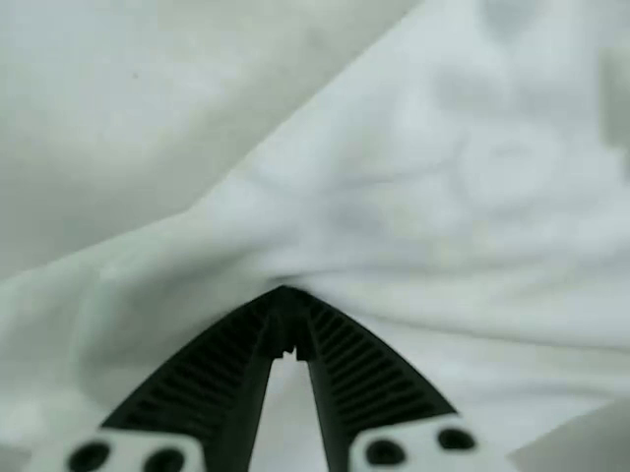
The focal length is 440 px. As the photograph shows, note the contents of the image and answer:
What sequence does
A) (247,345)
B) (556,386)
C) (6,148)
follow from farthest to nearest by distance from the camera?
(556,386)
(247,345)
(6,148)

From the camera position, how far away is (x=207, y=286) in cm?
14.0

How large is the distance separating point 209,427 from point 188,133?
0.062m

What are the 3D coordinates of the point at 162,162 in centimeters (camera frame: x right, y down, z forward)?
(-3.3, -1.6, 9.8)

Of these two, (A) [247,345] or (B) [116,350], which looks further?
(B) [116,350]

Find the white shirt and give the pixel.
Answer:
(443, 177)

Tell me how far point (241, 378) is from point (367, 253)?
0.055 m

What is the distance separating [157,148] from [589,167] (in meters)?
0.101

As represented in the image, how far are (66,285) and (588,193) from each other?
139 mm

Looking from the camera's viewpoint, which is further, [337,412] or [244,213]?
[244,213]

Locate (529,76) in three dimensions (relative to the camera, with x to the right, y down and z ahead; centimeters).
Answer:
(4.7, -3.5, 9.8)

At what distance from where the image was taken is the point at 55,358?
0.147 m

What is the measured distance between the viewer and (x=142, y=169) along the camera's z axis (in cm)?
9.8

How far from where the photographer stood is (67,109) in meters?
0.091

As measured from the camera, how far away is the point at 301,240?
0.445 feet

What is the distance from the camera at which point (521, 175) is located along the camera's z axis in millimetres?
109

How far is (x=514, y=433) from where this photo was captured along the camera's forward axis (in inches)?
6.27

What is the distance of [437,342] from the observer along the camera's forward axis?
0.516ft
